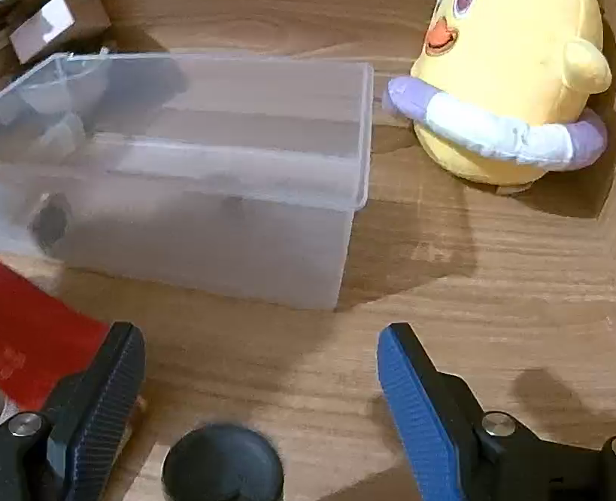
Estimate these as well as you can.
<question>Looking at this photo, what's the depth of the red packet located at (11, 343)? Give it in m. Leave out the unit.</question>
<answer>0.174</answer>
<question>Where along the depth axis is the spot at (450, 145), counting from the camera? Give it in m. Leave out the unit.</question>
<answer>0.277</answer>
<question>What's the distance to the bin located at (342, 140) from the camera position? Give it in m. Leave out the unit.</question>
<answer>0.341</answer>
